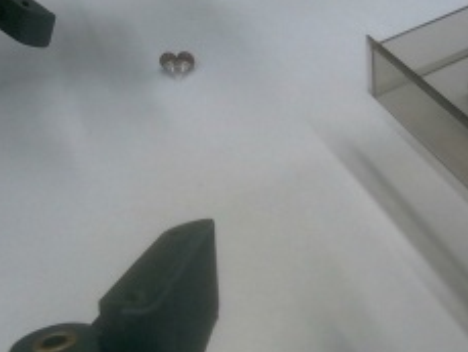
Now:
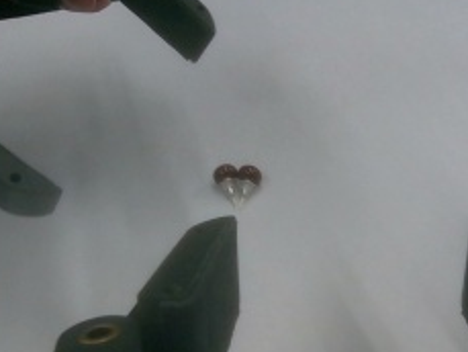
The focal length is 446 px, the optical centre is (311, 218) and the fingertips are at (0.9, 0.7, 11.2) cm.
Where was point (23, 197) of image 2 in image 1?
[32, 23]
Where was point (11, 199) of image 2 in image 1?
[23, 26]
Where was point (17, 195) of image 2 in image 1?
[27, 21]
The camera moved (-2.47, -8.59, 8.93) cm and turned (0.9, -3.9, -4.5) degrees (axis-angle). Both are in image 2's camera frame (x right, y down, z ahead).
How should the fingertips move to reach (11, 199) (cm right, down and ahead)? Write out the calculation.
Same point in image 1: (23, 26)
Lens distortion: small
Corrected for the turn = (23, 26) rotated by (-0.9, 3.9, 4.5) degrees = (81, 22)
Shift in y = 22 - 199 = -177 px
Pixels from centre = 22 - 218 = -196 px
Depth = (focal length · move down - pixels from centre · move ahead) / shift = (446 · (-8.59) - (-196) · 8.93) / (-177) = (-3831.14 - (-1750.28)) / (-177) = -2080.86 / (-177) = 11.8 cm
Right of the camera = (x - centre x) · depth / focal length = (11 - 311) · 11.8 / 446 = -7.9 cm
Down from the camera = (y - centre y) · depth / focal length = (199 - 218) · 11.8 / 446 = -0.5 cm
Offset = (right, down, depth) - fingertips = (-7.9, -0.5, 11.8) - (0.9, 0.7, 11.2) = (-8.8, -1.2, 0.6) cm
Is that point where the fingertips would close? no
